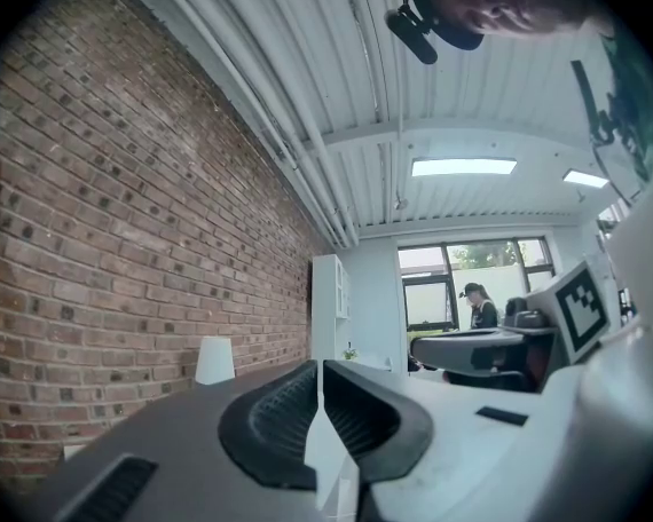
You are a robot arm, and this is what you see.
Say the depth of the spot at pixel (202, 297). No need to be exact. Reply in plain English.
The spot at pixel (202, 297) is at a depth of 65 cm.
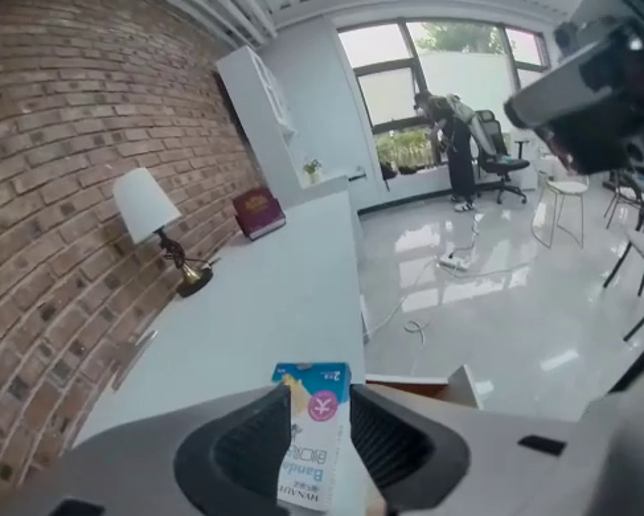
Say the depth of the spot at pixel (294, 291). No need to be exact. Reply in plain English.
The spot at pixel (294, 291) is at a depth of 37 cm.
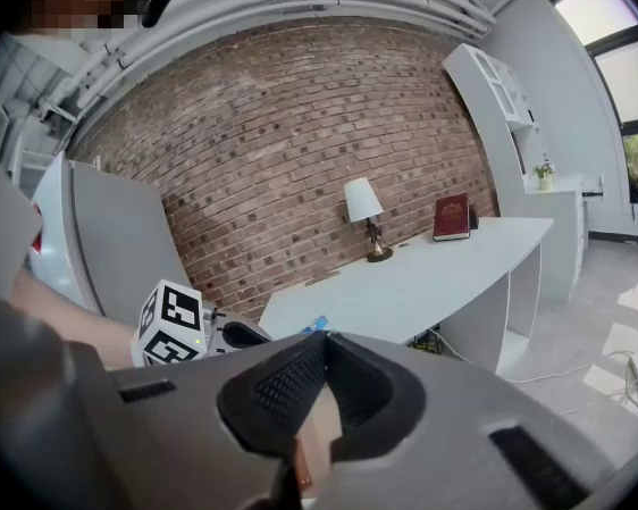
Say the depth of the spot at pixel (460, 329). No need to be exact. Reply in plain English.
The spot at pixel (460, 329) is at a depth of 72 cm.
